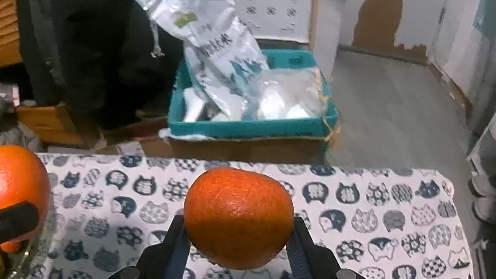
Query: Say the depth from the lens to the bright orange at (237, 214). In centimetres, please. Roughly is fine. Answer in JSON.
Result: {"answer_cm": 10}
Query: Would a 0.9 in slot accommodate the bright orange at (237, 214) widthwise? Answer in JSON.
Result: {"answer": false}
